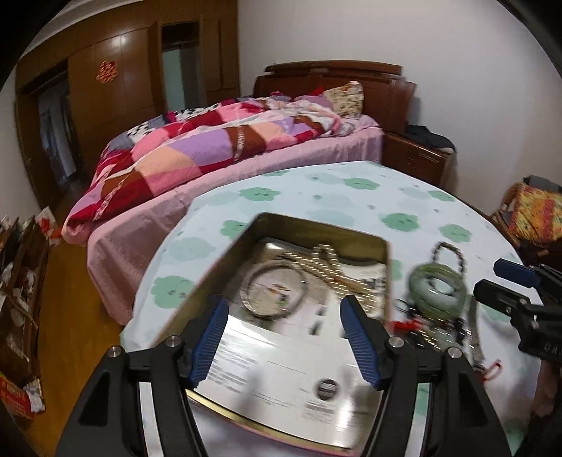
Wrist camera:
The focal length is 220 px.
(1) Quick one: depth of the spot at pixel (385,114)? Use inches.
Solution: About 53.3 in.
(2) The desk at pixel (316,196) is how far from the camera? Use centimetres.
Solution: About 34.6 cm.
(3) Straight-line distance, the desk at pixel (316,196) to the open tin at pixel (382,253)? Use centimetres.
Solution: About 16.6 cm.
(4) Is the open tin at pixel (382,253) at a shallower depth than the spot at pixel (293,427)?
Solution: No.
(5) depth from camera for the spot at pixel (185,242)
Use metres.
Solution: About 0.262 m.
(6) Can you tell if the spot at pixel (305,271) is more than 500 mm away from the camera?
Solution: No.
